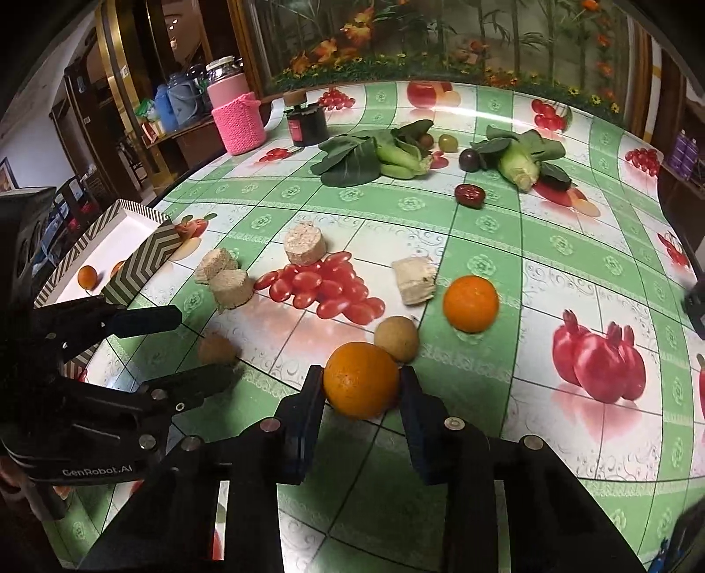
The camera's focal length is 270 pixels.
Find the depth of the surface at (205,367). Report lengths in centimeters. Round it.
12
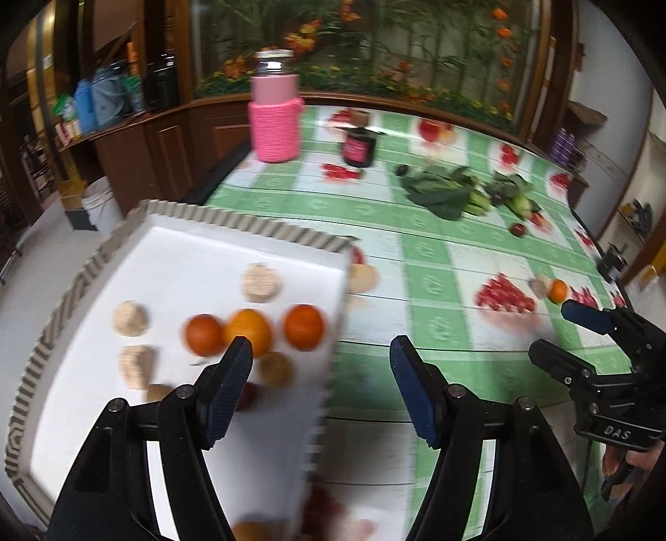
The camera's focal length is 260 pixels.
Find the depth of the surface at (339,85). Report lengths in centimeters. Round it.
96
